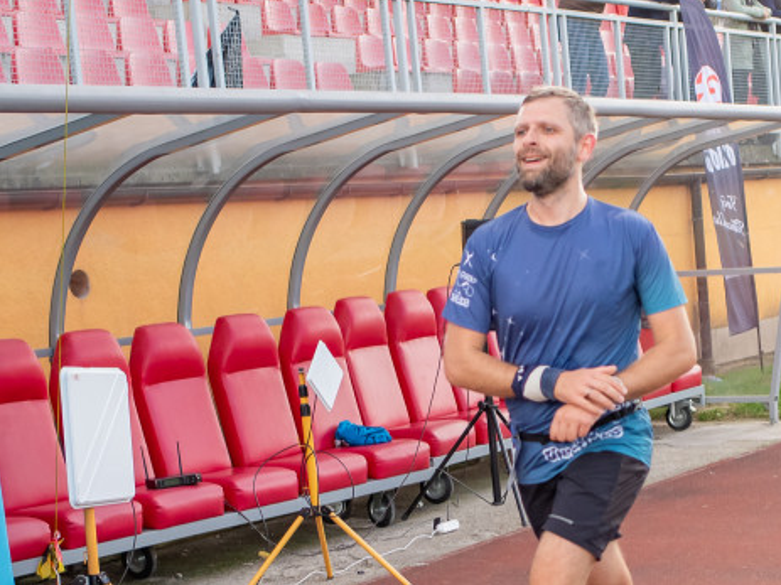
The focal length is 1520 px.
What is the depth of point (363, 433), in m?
10.23
